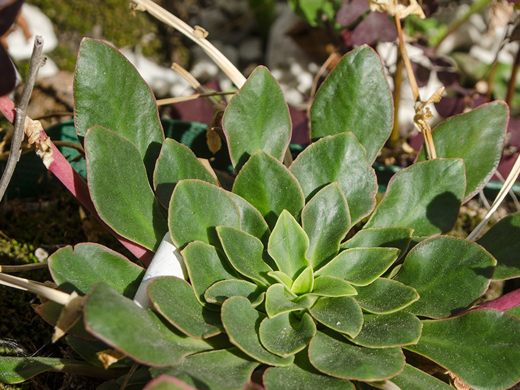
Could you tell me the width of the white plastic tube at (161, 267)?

0.015m

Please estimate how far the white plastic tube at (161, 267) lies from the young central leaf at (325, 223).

0.066m

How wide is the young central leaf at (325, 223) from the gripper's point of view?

0.020m

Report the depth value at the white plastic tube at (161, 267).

0.288m

